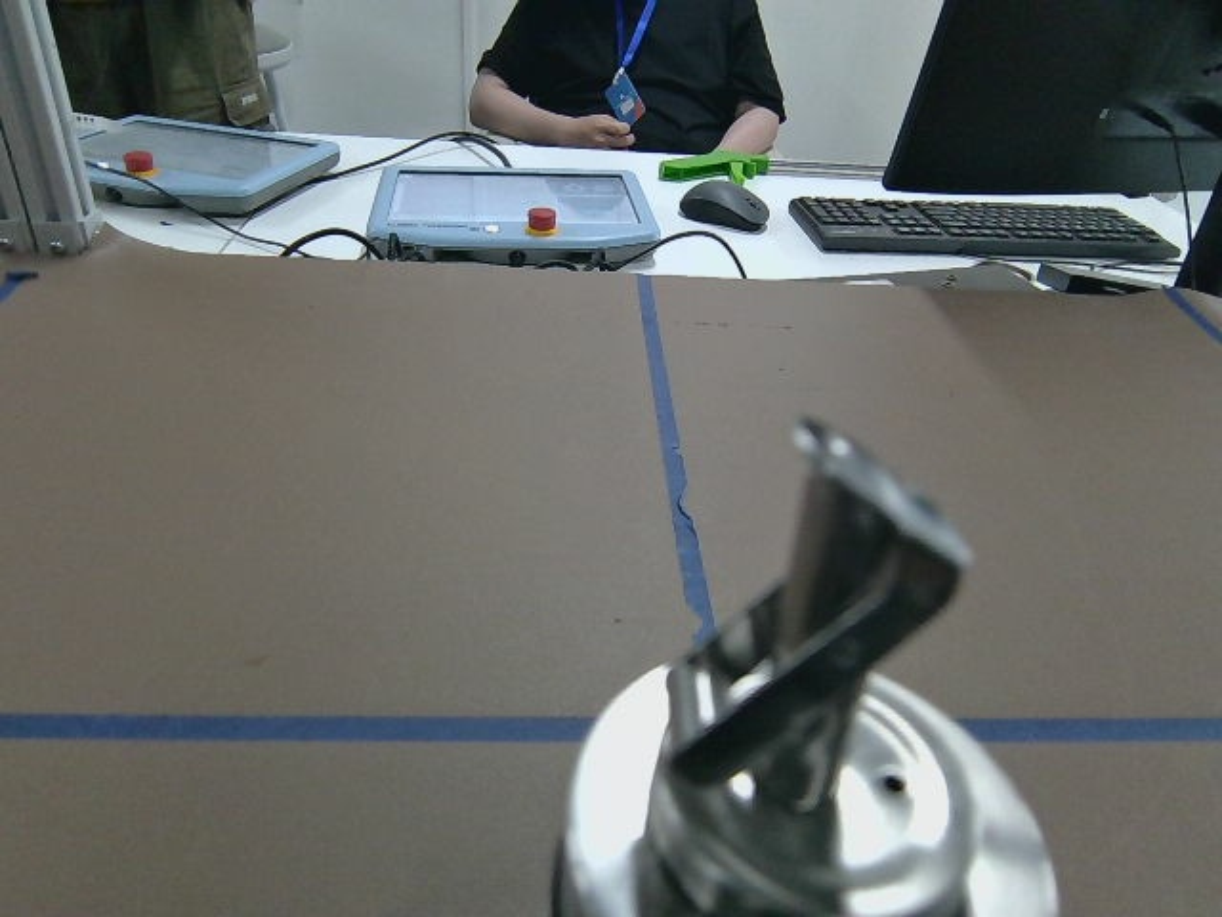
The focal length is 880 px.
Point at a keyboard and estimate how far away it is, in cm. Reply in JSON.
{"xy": [842, 224], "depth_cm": 101.6}
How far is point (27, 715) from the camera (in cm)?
29.2
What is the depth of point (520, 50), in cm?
171.6
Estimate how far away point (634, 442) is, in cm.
45.7
